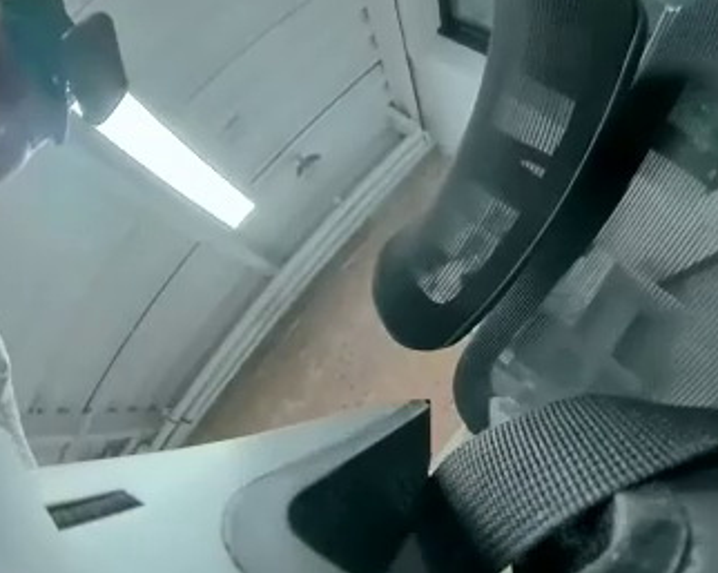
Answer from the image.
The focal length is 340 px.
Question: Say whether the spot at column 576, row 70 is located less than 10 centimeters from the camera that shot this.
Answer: No

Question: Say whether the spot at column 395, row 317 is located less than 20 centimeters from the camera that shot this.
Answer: No

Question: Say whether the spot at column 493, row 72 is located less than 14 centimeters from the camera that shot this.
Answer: No

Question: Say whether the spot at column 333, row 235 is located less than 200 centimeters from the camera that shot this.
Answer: No

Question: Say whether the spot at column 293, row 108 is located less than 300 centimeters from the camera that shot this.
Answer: Yes

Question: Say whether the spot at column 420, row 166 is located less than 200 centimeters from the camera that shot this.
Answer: No

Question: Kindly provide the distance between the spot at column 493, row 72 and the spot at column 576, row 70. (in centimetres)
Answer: 8 centimeters

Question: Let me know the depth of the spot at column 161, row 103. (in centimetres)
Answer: 161 centimeters

